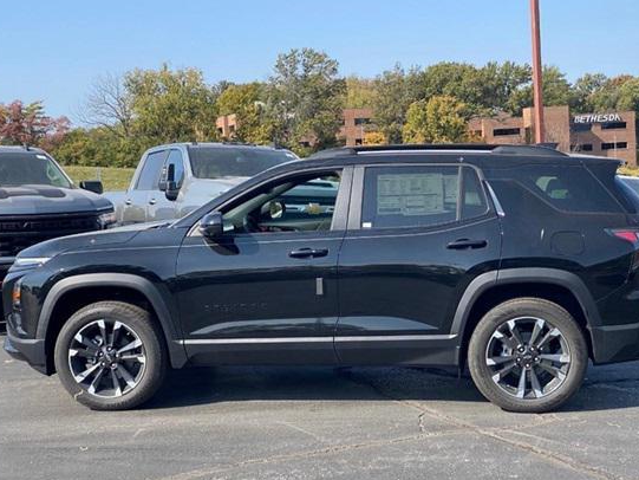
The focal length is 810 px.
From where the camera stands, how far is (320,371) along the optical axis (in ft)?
23.4

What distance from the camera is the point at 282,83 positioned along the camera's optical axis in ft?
219

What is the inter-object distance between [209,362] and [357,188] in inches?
65.8

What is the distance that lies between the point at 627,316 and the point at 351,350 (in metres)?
1.98

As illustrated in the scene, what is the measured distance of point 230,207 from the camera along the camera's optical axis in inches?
237

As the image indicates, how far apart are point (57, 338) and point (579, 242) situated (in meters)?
3.87

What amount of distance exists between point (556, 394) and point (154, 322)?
2.96 metres

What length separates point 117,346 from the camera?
19.6 feet

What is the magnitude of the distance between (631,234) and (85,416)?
414 cm

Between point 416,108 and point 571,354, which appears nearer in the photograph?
point 571,354

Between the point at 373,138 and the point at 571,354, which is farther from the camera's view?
the point at 373,138

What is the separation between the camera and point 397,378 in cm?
685

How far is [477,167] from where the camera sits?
232 inches

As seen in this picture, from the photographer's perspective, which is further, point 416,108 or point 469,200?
point 416,108

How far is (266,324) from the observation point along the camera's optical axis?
5788 millimetres

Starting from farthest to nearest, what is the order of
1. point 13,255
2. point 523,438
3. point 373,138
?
point 373,138
point 13,255
point 523,438

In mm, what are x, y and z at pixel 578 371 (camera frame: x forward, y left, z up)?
(5640, -1829, -931)

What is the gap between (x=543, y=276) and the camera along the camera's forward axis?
18.4 feet

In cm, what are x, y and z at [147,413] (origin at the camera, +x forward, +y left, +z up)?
(596, 127, -127)

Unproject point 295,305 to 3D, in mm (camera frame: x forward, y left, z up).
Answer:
(5773, 169, -469)

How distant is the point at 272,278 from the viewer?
5.76 meters

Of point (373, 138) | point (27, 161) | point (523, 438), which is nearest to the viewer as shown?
point (523, 438)

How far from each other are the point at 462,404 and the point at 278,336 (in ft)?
4.93
